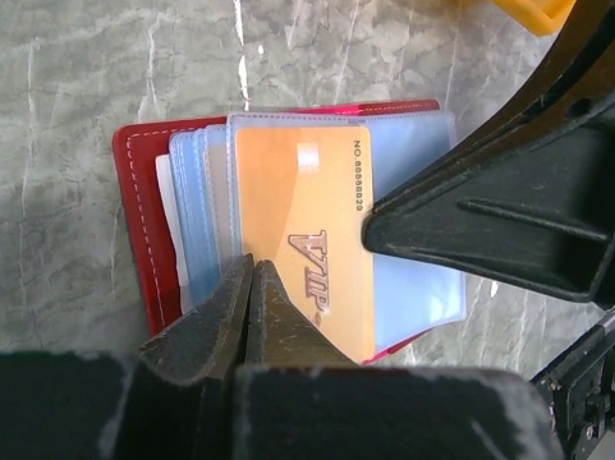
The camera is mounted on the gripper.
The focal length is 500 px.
Is advancing the gripper 0.042 m enough to take its fingertips past the thin pale credit card at pixel (306, 178)?
Answer: yes
in the frame, does the thin pale credit card at pixel (306, 178) sit left or right of the red cover at pixel (138, 142)?
Answer: right
